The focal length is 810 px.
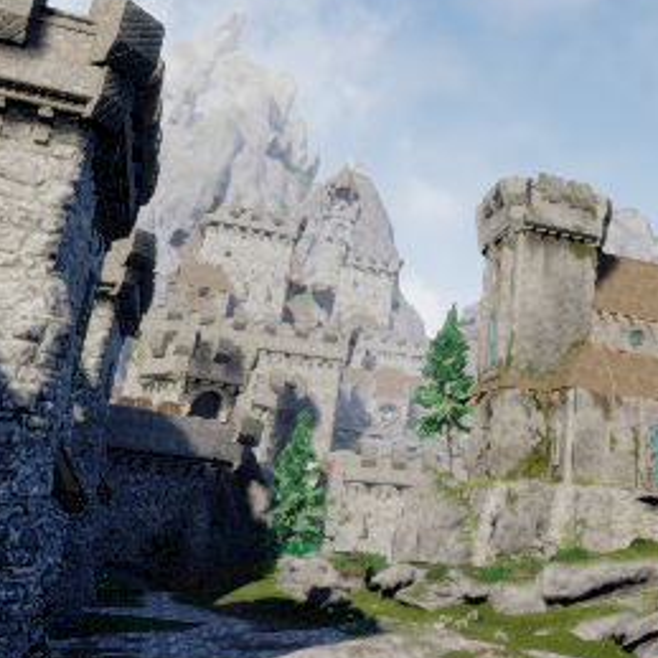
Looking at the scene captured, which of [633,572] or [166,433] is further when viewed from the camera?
[166,433]

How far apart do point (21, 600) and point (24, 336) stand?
5561 mm

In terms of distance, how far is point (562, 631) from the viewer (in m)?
35.3

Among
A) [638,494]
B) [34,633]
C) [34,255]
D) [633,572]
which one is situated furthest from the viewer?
[638,494]

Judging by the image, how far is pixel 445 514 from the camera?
53.8 meters

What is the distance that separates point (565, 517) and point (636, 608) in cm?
1129

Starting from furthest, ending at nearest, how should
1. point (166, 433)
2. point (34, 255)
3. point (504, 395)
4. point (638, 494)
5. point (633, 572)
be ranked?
point (166, 433), point (504, 395), point (638, 494), point (633, 572), point (34, 255)

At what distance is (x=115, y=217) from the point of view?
28.3 m

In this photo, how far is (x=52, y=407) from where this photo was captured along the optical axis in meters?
20.6

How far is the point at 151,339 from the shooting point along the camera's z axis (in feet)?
223

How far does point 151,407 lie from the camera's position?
203 feet

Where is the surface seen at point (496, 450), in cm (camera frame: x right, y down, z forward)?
(1082, 766, 5118)

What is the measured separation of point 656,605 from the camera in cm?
3335

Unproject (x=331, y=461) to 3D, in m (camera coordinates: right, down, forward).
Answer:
(1.06, 12.06, 79.26)

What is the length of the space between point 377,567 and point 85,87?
32.1 meters

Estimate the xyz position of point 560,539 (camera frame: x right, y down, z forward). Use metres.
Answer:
(13.33, 11.97, 45.83)

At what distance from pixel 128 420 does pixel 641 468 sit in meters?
32.3

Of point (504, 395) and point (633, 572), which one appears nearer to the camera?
point (633, 572)

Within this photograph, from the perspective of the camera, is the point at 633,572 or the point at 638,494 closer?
the point at 633,572

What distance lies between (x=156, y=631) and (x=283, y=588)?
11.9 m

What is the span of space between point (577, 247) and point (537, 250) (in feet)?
10.5

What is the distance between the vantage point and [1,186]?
21057mm

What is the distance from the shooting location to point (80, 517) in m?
38.8
